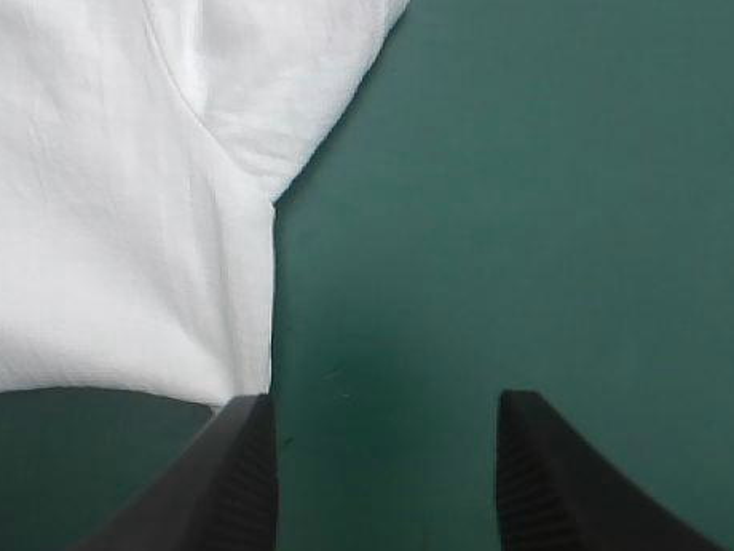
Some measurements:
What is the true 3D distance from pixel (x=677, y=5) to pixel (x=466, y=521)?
They're about 21.3 cm apart.

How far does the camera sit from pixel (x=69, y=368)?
Estimated at 27.9 cm.

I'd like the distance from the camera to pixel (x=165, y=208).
It's about 28.4 cm away.

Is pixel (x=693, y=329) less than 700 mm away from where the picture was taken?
Yep

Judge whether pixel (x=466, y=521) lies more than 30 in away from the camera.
Nope

